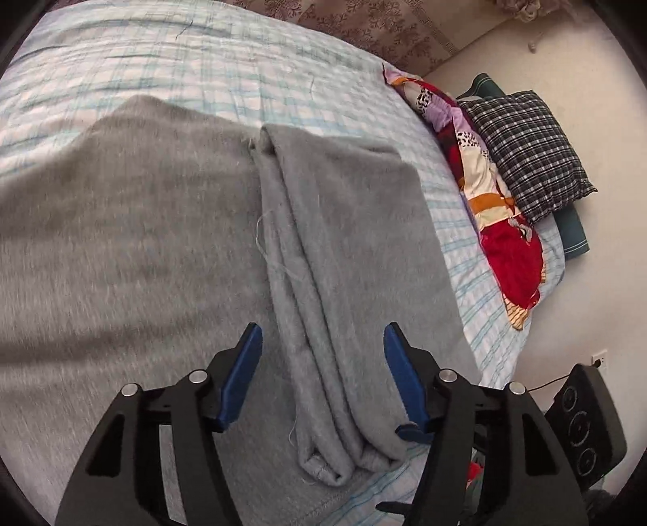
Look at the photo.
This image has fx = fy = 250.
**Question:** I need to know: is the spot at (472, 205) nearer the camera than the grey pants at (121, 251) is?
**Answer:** no

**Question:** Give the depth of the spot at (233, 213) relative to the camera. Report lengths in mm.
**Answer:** 142

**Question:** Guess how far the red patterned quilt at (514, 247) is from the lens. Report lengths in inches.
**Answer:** 15.2

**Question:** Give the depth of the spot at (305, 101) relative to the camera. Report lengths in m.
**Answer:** 0.250

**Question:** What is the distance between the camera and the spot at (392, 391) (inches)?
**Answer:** 5.8

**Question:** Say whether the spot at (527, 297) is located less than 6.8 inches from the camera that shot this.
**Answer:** no

